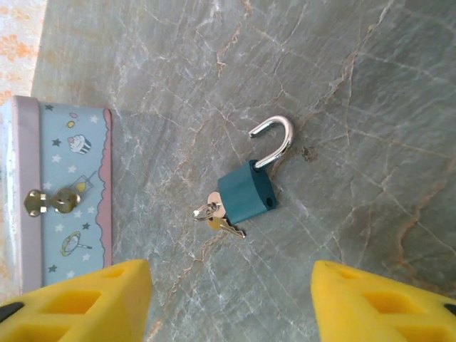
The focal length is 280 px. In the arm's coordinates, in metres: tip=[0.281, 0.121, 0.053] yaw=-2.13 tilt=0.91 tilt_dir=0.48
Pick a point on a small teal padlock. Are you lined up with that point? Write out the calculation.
Small teal padlock: at (246, 196)
Going straight down, the gripper lands at: (301, 247)
Error right in the picture ≈ -0.020 m
Error up in the picture ≈ 0.021 m
Picture right, in the arm's axes = (cos(yaw), sin(yaw)) = (cos(-2.13), sin(-2.13)) = (-0.531, -0.848)
Picture up, in the arm's axes = (-sin(yaw), cos(yaw)) = (0.848, -0.531)
Move = error right × picture right + error up × picture up = -0.020 × (-0.531, -0.848) + 0.021 × (0.848, -0.531) = (0.028, 0.006) m
Target = tip + move = (0.281, 0.121) + (0.028, 0.006) = (0.309, 0.127) m
Distance to move = √(0.028² + 0.006²) = 0.029 m
Lined up (within 0.02 m)? 0.029 ≥ 0.02, so no
